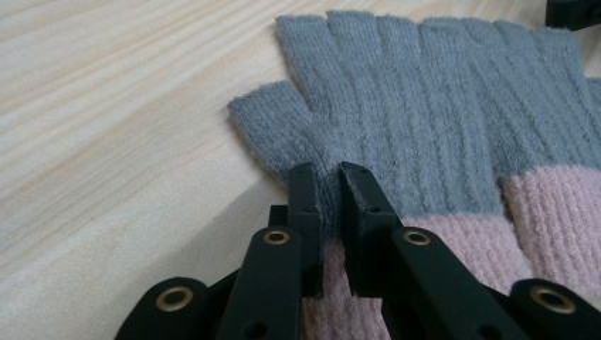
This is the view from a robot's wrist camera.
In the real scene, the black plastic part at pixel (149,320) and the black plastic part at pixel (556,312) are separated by 3 inches, point to point.
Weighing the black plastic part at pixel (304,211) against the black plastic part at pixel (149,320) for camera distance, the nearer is the black plastic part at pixel (149,320).
